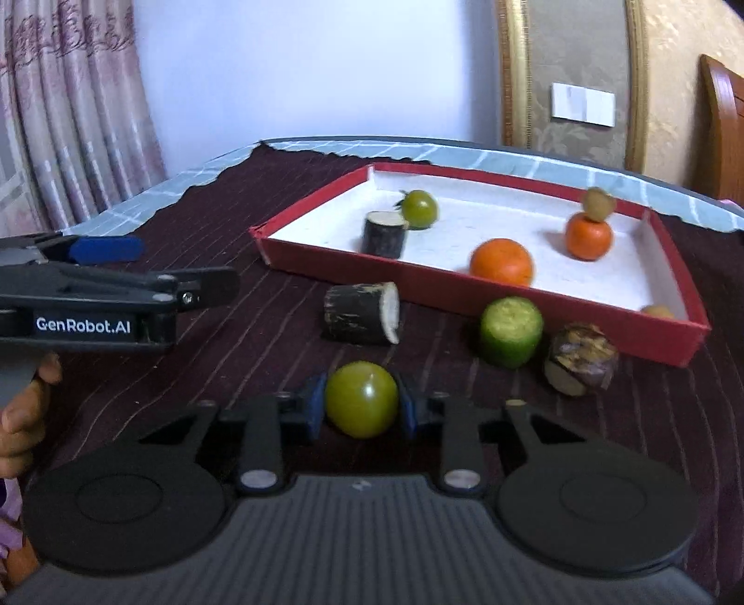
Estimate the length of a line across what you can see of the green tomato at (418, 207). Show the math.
Real size ≈ 3.6 cm
Edge pixels: (412, 190), (426, 228)
Size in pixels = √((426 − 412)² + (228 − 190)²) = 40 px
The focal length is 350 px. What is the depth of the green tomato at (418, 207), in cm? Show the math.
Distance from the camera = focal length × real size ÷ size in pixels = 350 × 3.6 ÷ 40 = 31.5 cm
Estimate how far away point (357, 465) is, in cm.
13.2
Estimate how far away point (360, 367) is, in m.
0.131
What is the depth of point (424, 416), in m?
0.095
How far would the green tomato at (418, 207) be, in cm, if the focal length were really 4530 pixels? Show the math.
Distance from the camera = focal length × real size ÷ size in pixels = 4530 × 3.6 ÷ 40 = 407.7 cm
